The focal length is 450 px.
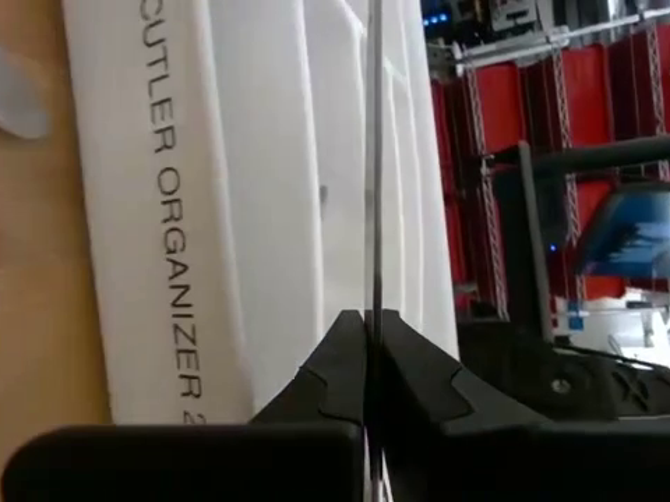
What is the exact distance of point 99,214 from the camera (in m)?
0.098

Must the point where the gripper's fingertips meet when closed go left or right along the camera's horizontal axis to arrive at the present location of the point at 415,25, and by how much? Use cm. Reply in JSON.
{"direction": "right", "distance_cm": 4.9}

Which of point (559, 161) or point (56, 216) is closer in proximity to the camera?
point (56, 216)

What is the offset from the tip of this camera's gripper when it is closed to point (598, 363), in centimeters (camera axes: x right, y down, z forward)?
(18.9, 6.3, 23.0)

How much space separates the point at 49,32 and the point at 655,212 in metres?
0.997

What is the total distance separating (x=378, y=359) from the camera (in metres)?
0.085

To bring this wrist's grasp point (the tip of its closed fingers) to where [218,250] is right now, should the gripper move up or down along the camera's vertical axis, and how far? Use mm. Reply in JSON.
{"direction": "up", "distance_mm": 20}

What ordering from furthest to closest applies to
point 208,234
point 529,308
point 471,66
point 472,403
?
point 471,66 > point 529,308 > point 208,234 > point 472,403

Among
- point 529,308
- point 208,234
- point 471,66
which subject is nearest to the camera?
point 208,234

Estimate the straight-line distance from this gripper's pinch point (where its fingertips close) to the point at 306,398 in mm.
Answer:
47

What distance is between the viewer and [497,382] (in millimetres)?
358

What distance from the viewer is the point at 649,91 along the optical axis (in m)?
1.685

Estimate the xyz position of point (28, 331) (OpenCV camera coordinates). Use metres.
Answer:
(-0.062, 0.016, 0.088)

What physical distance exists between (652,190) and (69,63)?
910 millimetres

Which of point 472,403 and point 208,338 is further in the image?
point 208,338

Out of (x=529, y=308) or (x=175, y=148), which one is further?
(x=529, y=308)

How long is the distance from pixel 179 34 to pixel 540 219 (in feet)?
2.975

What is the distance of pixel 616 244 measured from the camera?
3.258ft

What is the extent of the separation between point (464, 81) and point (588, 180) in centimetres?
128.3

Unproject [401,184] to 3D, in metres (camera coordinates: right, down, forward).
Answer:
(0.038, -0.038, 0.261)

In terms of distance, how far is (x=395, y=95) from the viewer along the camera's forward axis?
0.264 meters

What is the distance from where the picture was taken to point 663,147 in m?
0.855

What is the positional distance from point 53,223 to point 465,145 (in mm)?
2119

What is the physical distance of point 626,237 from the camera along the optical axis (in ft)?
3.121

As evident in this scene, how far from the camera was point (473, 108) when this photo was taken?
1.971 m

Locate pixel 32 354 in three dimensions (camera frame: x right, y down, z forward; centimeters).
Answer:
(-6.1, 2.1, 8.8)

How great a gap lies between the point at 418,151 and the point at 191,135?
230 mm
